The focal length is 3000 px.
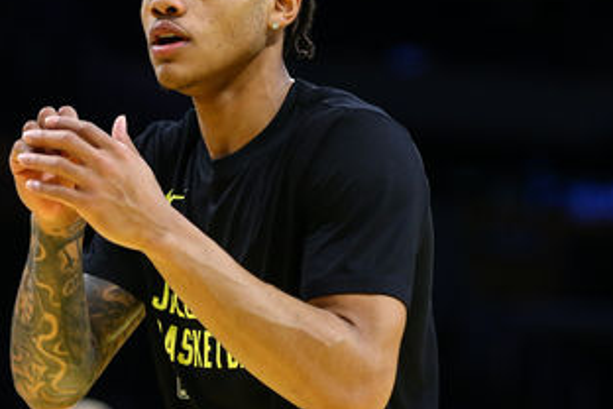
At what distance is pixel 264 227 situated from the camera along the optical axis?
4.72 meters

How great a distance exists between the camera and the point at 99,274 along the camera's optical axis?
17.5 feet

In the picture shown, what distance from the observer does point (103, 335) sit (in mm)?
5232

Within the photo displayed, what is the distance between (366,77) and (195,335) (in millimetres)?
33736

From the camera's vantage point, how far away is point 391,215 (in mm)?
4446

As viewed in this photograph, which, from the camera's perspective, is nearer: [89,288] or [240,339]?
[240,339]

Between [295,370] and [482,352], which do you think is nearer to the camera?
[295,370]

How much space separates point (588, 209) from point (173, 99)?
5.08 metres

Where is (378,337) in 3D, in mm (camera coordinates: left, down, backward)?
(-101, 187, -4229)

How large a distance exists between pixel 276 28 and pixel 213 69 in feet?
0.81

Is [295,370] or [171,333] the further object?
[171,333]

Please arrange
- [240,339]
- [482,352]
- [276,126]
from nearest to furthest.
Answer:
[240,339]
[276,126]
[482,352]

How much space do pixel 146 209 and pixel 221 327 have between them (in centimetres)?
19

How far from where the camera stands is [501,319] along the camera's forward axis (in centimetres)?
3248

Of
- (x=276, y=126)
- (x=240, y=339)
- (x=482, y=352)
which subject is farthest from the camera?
(x=482, y=352)

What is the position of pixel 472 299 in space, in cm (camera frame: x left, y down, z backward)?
(-180, 103, -3253)

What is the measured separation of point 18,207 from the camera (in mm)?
28046

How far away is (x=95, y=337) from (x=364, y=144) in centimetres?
84

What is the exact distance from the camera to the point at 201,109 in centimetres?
500

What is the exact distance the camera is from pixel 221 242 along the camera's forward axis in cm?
483

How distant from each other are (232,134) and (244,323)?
37.5 inches

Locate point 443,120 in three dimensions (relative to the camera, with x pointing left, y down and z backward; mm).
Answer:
(-1780, -1089, -39098)

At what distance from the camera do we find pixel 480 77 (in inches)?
1523
